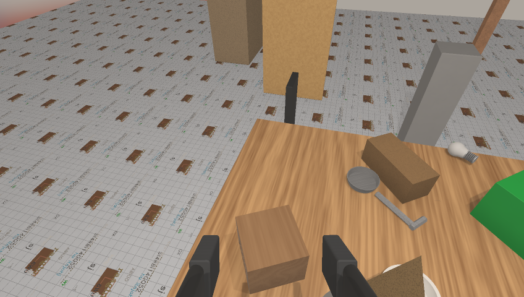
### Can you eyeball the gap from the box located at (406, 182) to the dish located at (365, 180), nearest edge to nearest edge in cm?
0.7

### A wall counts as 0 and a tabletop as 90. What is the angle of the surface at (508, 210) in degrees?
0

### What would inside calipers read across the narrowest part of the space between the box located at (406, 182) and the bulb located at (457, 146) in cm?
10.5

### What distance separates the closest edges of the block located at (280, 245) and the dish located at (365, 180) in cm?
13.7

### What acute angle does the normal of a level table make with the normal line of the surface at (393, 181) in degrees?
90

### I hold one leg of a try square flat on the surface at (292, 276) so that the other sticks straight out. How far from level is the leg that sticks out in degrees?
0

